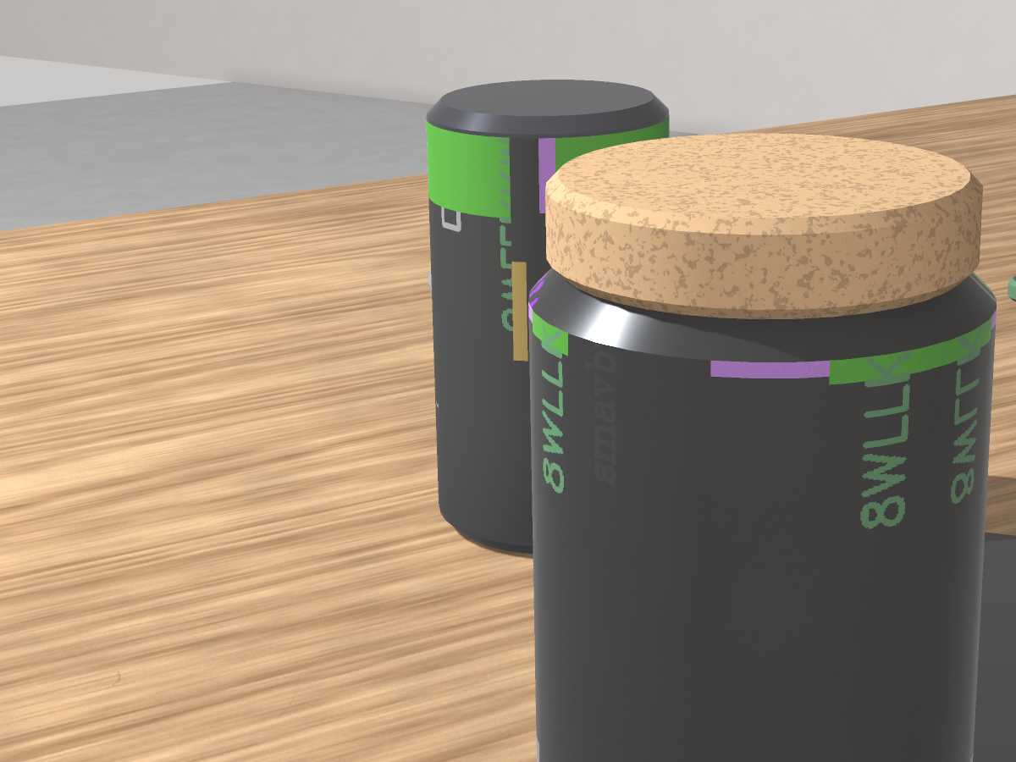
closer one? the surface at (418, 378) / the jar at (759, 452)
(A) the surface at (418, 378)
(B) the jar at (759, 452)
(B)
Can you tell how far the surface at (578, 74) is from the camera?
(A) 2.17 m
(B) 19.42 m
(C) 4.51 m
(D) 9.36 m
(C)
Determine whether the surface at (829, 752) is positioned at a distance of less than 0.1 m from the camera.
(A) Yes
(B) No
(B)
